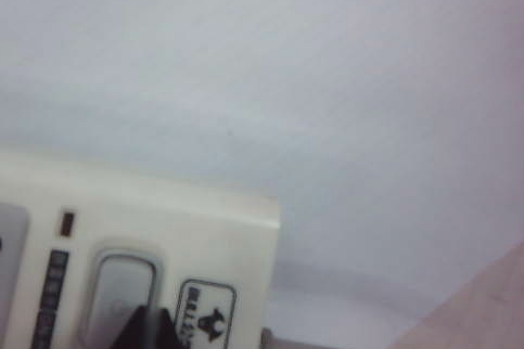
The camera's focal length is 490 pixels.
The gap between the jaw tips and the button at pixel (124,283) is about 15 mm.
